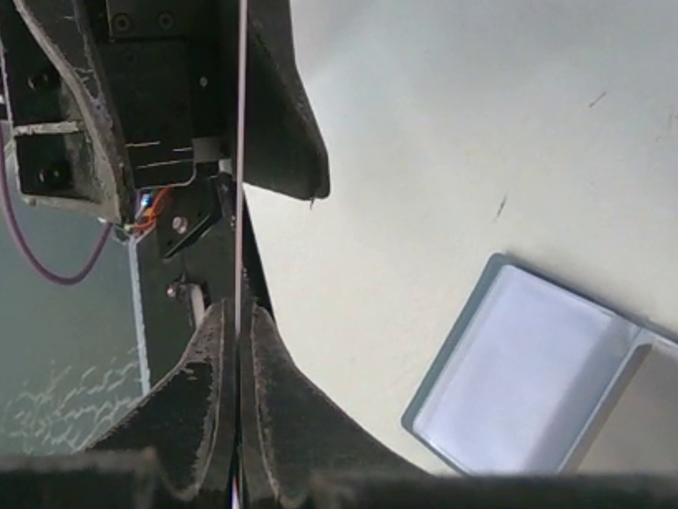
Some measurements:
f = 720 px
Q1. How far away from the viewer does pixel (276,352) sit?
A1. approximately 11.3 centimetres

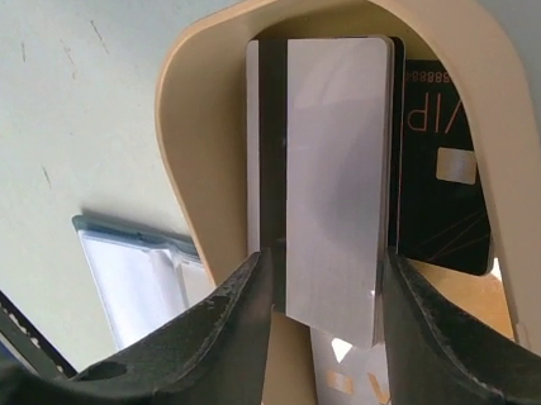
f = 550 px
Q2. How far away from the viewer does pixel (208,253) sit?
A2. approximately 17.3 centimetres

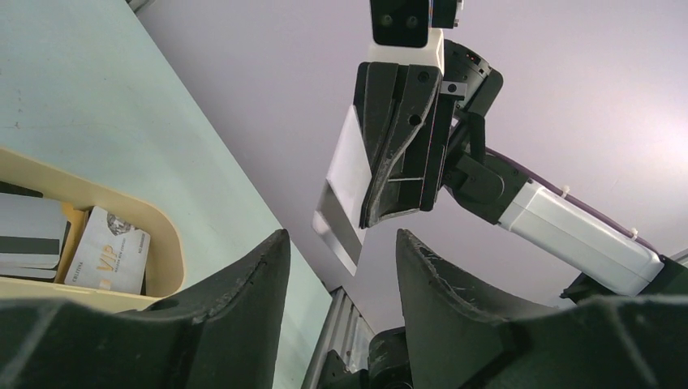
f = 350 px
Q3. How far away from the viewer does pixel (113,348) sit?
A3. approximately 4.1 centimetres

